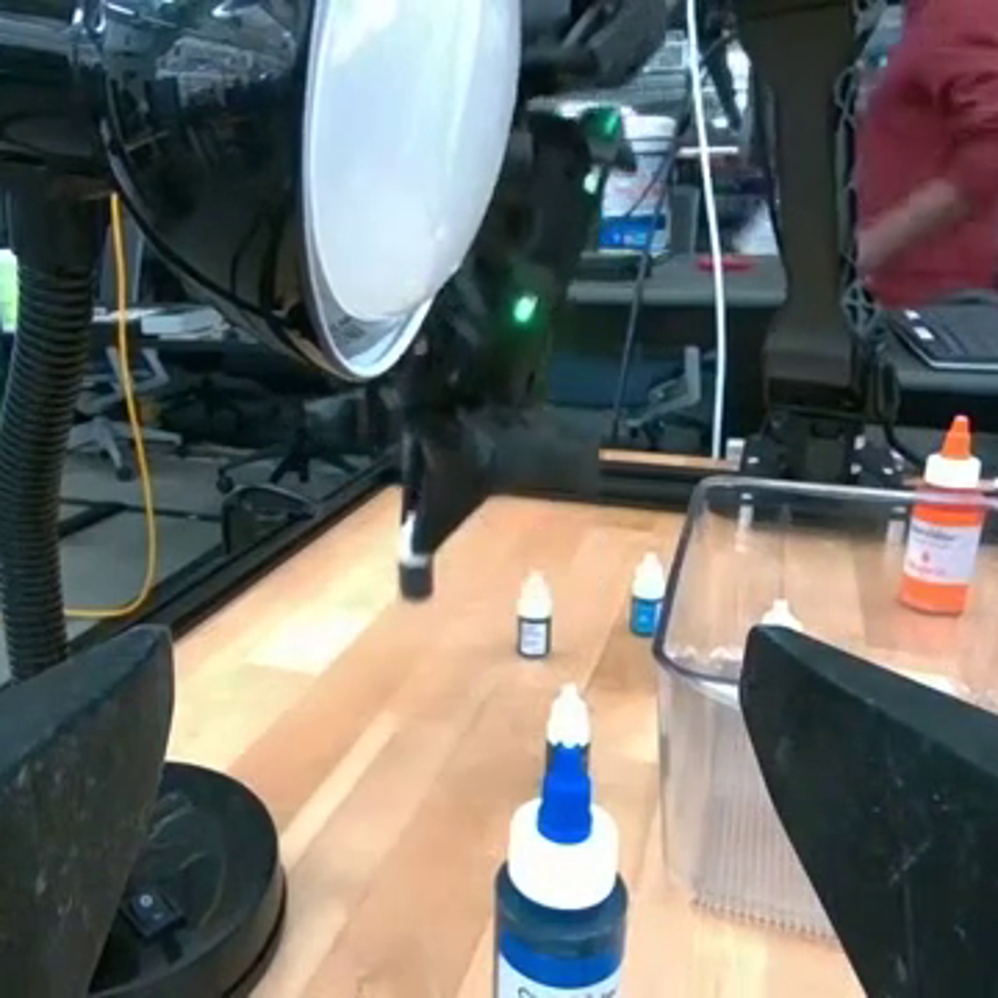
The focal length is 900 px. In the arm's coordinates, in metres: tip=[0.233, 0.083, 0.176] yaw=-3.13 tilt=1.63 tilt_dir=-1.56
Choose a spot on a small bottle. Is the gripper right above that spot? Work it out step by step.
Small bottle: at (946, 525)
Spot straight below the gripper: below the image
Error right in the image ≈ 0.267 m
Error up in the image ≈ 0.325 m
Image right, in the arm's axes = (cos(yaw), sin(yaw)) = (cos(-3.13), sin(-3.13)) = (-1.000, -0.012)
Image up, in the arm's axes = (-sin(yaw), cos(yaw)) = (0.012, -1.000)
Move = error right × image right + error up × image up = 0.267 × (-1.000, -0.012) + 0.325 × (0.012, -1.000) = (-0.263, -0.328) m
Goal = tip + move = (0.233, 0.083) + (-0.263, -0.328) = (-0.030, -0.245) m
Length of the move = √((-0.263)² + (-0.328)²) = 0.420 m
Lined up (within 0.02 m)? 0.420 ≥ 0.02, so no
